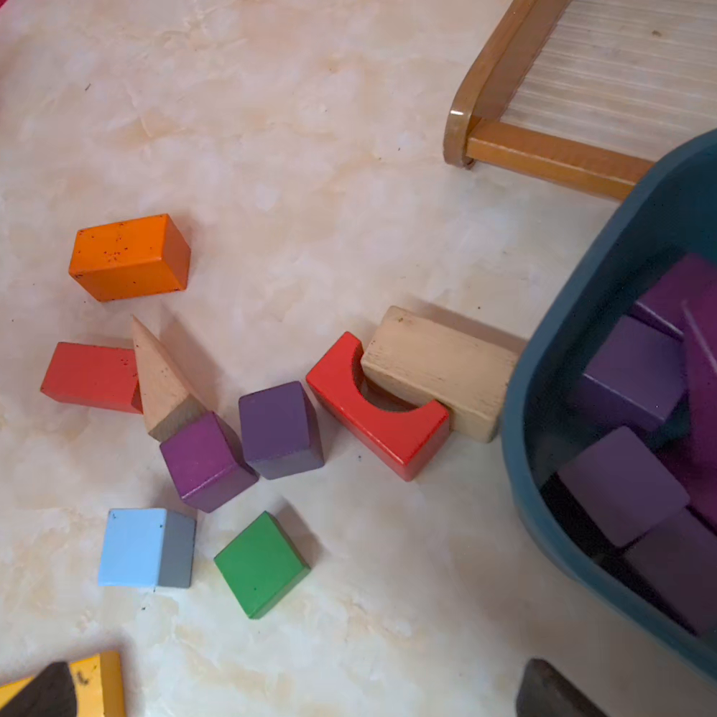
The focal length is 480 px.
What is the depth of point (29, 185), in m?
0.352
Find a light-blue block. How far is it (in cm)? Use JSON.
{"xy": [146, 549], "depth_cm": 20.3}
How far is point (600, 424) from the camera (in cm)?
19.2
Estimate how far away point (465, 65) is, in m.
0.287
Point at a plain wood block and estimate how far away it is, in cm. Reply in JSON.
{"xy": [429, 363], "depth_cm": 19.9}
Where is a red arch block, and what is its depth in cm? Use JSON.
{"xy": [405, 438], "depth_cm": 19.3}
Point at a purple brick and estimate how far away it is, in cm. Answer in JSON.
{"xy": [281, 432], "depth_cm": 20.5}
